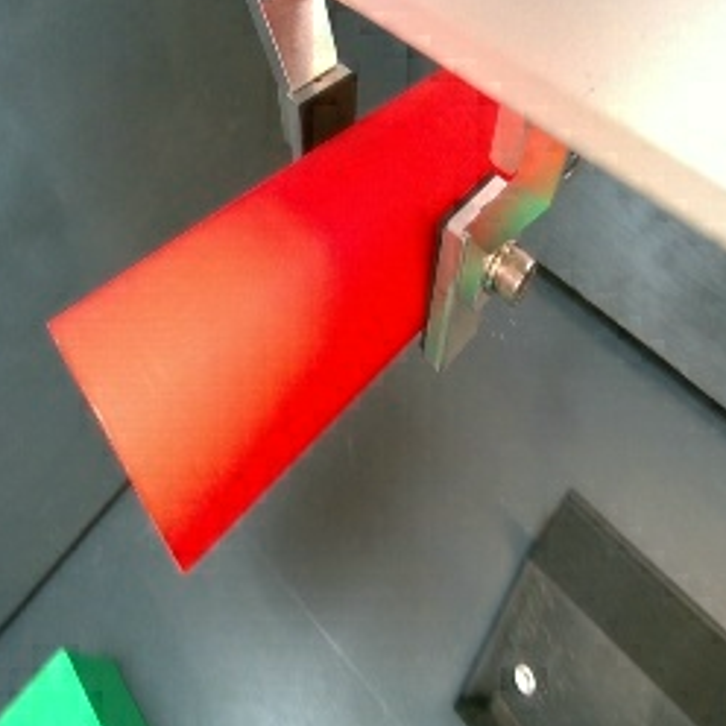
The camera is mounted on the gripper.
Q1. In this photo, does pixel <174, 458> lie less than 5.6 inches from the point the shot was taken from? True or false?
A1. true

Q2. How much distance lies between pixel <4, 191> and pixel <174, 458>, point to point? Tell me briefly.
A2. Going straight from pixel <4, 191> to pixel <174, 458> covers 8.6 inches.

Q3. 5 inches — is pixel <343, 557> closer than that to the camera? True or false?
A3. false

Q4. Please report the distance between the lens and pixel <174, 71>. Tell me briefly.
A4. The image puts pixel <174, 71> at a depth of 10.7 inches.

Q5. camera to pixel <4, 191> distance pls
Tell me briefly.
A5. Pixel <4, 191> appears at a camera distance of 9.1 inches.

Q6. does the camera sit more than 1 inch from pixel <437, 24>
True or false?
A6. true

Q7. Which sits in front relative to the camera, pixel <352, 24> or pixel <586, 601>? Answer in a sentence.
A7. Between pixel <352, 24> and pixel <586, 601>, the one more in the foreground is pixel <586, 601>.

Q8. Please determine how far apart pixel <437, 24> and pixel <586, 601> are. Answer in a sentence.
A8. Measured point to point, pixel <437, 24> and pixel <586, 601> are 10.1 inches apart.

